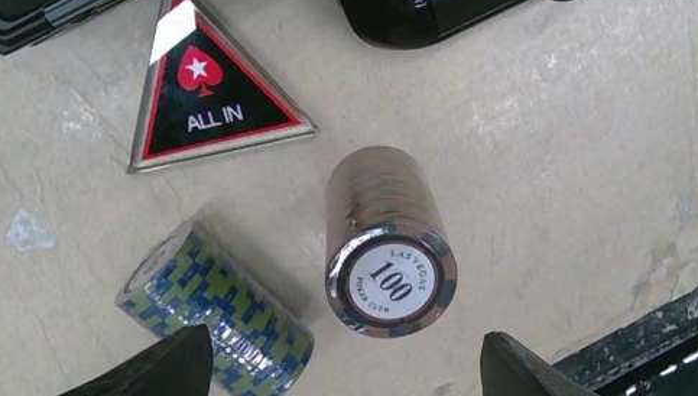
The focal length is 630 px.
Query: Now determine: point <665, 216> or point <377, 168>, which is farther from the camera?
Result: point <665, 216>
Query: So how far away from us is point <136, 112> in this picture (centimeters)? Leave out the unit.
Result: 22.9
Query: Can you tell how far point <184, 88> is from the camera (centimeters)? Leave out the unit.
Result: 22.1
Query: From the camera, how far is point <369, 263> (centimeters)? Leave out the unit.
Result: 18.3
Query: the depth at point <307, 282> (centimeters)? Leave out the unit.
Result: 26.0
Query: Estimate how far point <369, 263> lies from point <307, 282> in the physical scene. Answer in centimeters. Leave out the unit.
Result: 8.2
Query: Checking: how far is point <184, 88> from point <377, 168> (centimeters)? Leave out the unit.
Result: 7.2
